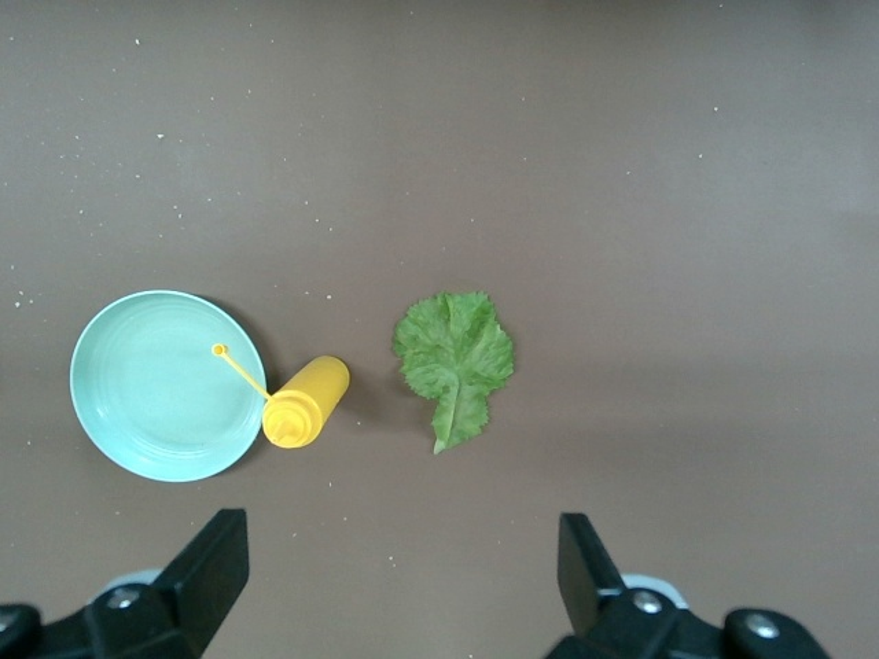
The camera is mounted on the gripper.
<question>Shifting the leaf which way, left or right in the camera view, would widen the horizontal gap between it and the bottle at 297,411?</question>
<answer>Right.</answer>
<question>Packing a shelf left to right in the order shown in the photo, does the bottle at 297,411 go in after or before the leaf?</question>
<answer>Before.</answer>
